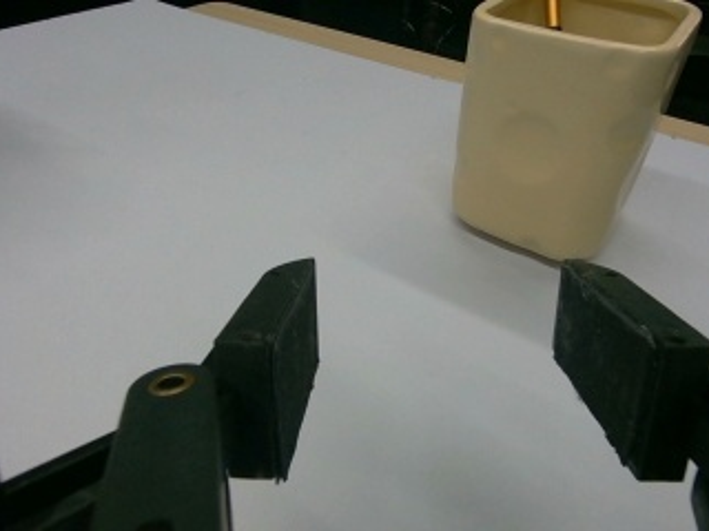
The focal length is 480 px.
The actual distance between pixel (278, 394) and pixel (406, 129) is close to 0.31 m.
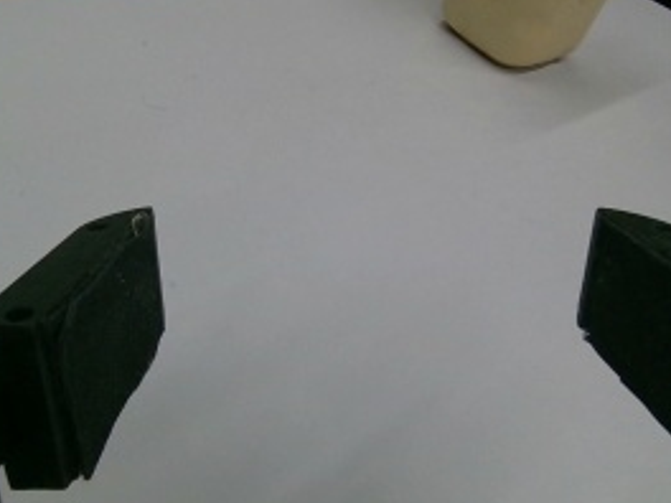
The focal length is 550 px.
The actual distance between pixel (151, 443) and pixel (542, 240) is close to 0.19 m.
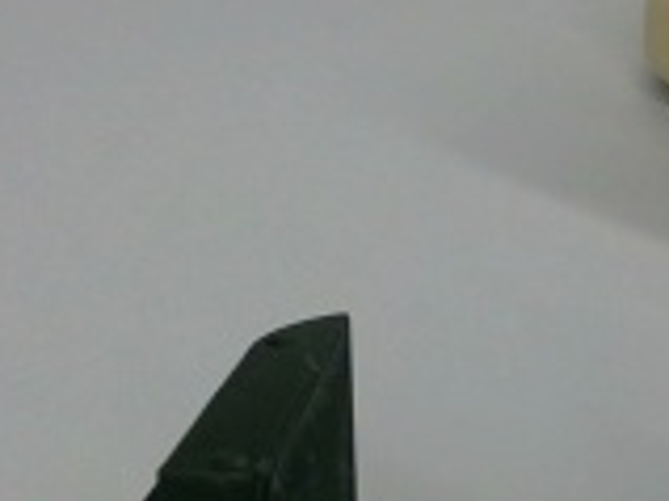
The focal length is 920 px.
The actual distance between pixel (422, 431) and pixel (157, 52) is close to 0.16 m.
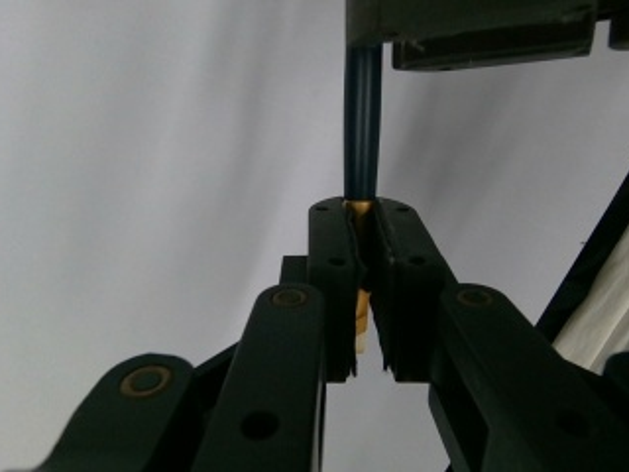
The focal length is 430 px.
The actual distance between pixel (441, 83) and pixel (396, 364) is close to 0.12 m.
